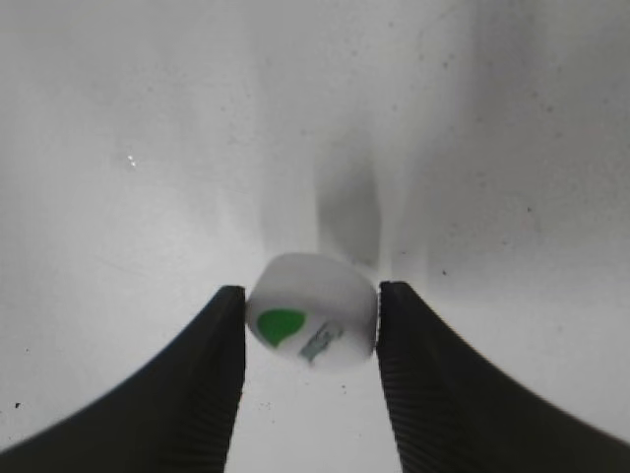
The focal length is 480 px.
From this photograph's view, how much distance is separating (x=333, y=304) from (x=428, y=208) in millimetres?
33

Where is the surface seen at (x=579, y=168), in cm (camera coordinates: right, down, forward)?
(5.5, -1.1, 10.2)

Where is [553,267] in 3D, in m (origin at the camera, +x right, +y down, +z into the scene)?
(0.055, 0.011, 0.112)

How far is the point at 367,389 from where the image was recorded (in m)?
0.14

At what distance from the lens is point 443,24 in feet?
0.32

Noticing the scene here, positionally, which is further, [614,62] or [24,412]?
[24,412]

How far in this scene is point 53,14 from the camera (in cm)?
12.2

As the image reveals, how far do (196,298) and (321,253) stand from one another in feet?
0.15

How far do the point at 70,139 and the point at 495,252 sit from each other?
4.65 inches

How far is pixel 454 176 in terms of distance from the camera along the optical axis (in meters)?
0.11

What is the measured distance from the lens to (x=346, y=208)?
0.397ft

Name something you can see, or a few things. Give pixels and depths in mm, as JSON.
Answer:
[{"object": "cap", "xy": [313, 320], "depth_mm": 106}]

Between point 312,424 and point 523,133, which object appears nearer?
point 523,133

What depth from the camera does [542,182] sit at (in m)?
0.10

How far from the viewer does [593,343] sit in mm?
117

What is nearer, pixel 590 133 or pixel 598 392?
pixel 590 133

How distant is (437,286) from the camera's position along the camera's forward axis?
12.3cm

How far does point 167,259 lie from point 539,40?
0.11 meters
